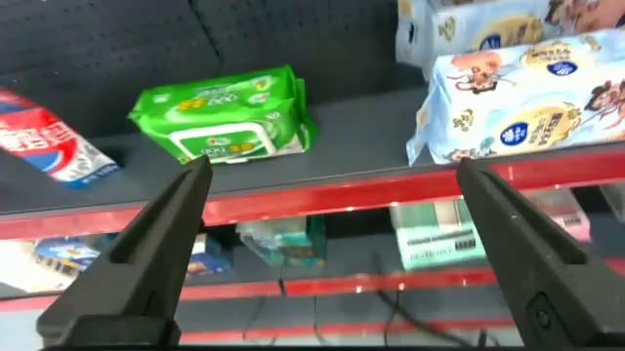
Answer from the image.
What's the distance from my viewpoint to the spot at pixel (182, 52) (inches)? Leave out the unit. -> 22.2
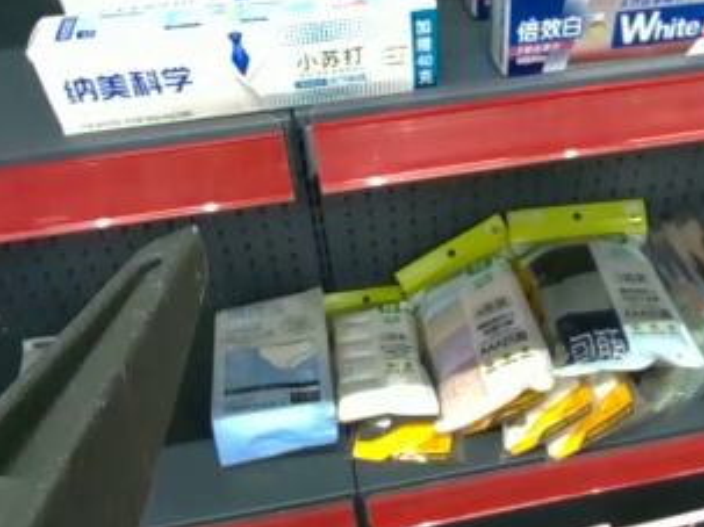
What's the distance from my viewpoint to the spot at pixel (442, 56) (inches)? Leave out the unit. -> 18.6
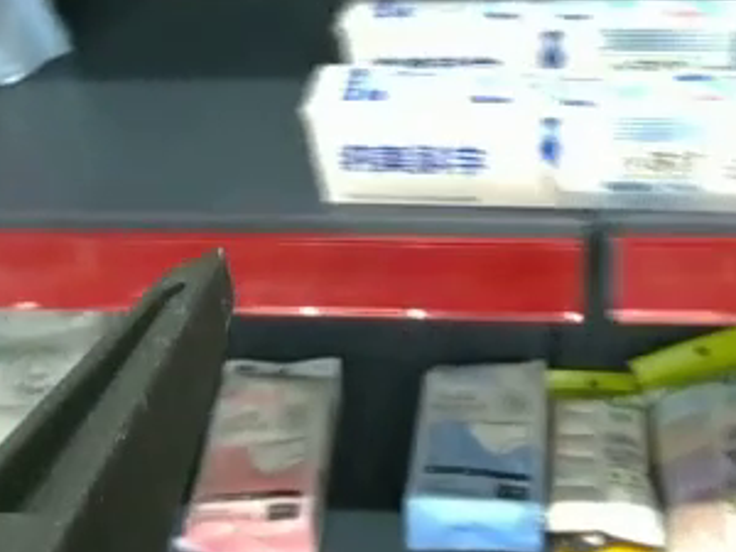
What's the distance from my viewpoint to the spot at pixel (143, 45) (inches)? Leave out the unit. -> 21.4
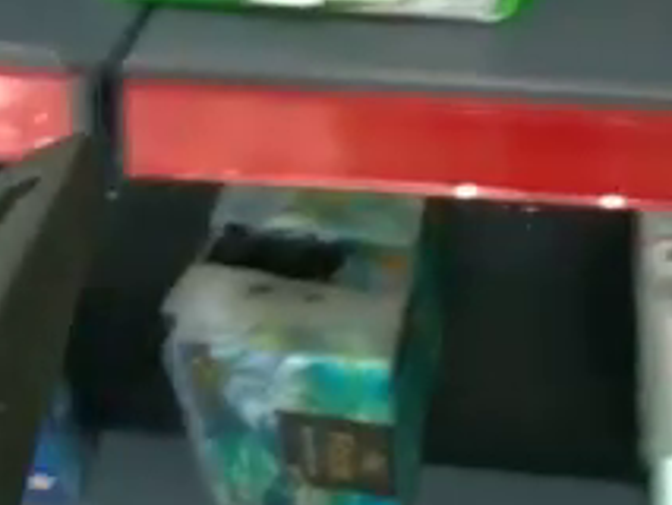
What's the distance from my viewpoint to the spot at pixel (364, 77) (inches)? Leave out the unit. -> 16.3
